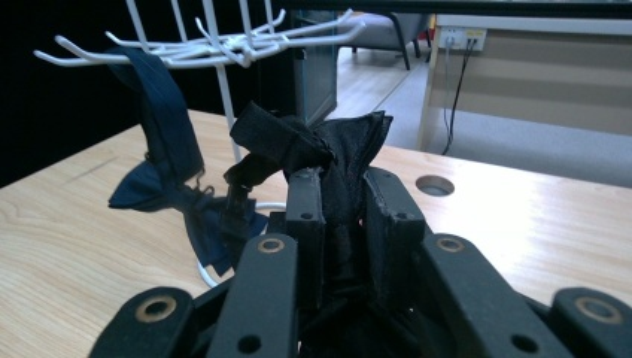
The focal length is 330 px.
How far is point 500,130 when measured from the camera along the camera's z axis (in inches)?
76.14

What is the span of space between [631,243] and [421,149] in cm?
132.4

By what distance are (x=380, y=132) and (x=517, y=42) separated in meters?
1.393

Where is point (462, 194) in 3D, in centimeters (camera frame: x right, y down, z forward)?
(18.6, 2.0, 40.7)

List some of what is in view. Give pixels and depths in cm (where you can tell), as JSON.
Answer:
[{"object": "blue tie", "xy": [160, 149]}, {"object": "black fabric", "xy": [351, 149], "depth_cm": 10.8}]

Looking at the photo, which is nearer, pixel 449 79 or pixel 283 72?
pixel 449 79

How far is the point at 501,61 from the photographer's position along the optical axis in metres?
1.247

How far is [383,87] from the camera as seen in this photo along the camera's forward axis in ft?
8.638

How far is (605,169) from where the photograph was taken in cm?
154.9

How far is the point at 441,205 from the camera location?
39.2cm

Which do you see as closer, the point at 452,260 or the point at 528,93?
the point at 452,260

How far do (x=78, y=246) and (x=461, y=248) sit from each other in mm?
410

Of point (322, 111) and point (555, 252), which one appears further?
point (322, 111)

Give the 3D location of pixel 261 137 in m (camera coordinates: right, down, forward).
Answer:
(-0.019, -0.014, 0.112)

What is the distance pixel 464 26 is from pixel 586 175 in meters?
0.953

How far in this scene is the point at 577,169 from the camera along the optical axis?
1.562 metres

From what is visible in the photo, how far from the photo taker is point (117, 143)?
21.88 inches

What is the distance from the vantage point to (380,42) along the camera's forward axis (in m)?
2.924
